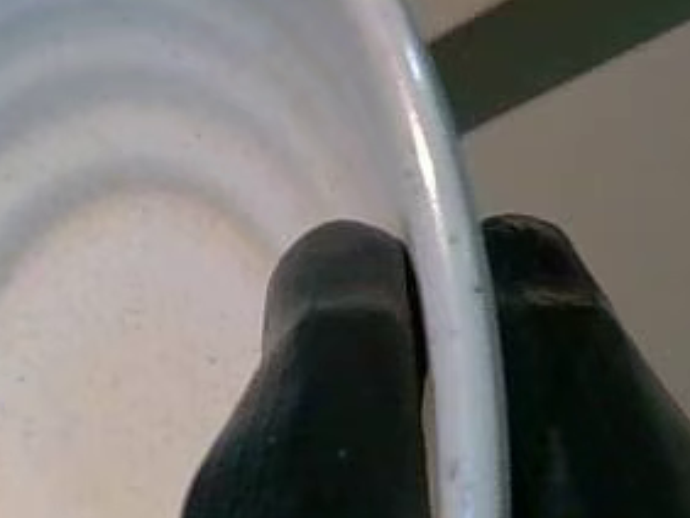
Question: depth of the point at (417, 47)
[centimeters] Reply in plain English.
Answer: The point at (417, 47) lies at roughly 7.1 centimeters from the camera.

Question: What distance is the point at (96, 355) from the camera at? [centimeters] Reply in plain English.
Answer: Relative to the camera, the point at (96, 355) sits at a depth of 14.0 centimeters.

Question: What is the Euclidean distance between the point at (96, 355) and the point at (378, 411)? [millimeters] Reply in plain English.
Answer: Going straight from the point at (96, 355) to the point at (378, 411) covers 83 millimeters.

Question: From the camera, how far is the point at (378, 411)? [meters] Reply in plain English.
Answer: The point at (378, 411) appears at a camera distance of 0.066 meters.

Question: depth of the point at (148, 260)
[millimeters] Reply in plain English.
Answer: In camera coordinates, the point at (148, 260) has a depth of 137 millimeters.

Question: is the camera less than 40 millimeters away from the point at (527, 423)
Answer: No.

